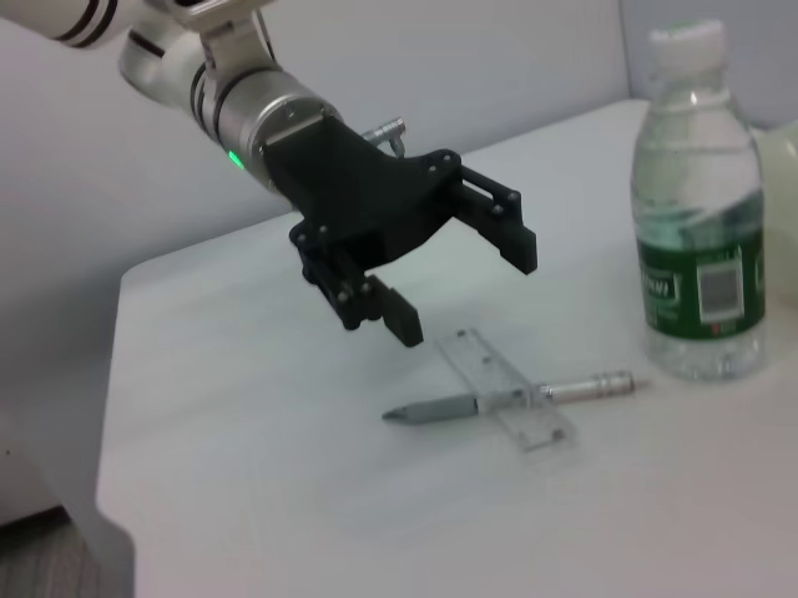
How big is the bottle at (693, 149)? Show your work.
Physical span ≈ 17.8 cm
Endpoints: (683, 25), (712, 379)
Span in pixels = sqrt((712 - 683)^2 + (379 - 25)^2) = 355 px
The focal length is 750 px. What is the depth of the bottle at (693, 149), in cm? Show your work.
Depth = focal length * physical span / span in pixels = 750 * 17.8 / 355 = 37.6 cm
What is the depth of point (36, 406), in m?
0.837
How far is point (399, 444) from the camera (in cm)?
41.5
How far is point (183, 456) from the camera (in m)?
0.455
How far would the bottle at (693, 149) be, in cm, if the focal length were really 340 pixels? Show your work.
Depth = focal length * physical span / span in pixels = 340 * 17.8 / 355 = 17.0 cm
